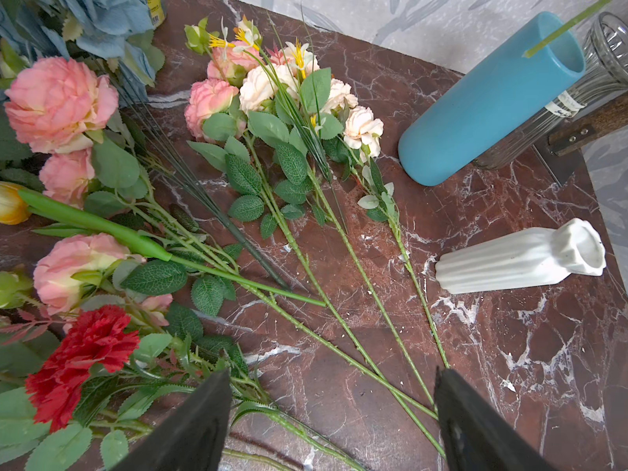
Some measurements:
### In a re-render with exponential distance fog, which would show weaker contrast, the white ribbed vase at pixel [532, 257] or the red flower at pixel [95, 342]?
the white ribbed vase

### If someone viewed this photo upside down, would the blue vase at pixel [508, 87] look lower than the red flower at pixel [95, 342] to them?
yes

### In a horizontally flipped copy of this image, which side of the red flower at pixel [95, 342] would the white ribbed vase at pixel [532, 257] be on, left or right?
left

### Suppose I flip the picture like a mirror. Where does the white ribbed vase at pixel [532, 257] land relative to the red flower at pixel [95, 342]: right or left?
left

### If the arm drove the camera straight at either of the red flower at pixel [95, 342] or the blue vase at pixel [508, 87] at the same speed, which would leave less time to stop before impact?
the red flower

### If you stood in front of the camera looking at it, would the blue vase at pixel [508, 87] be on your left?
yes

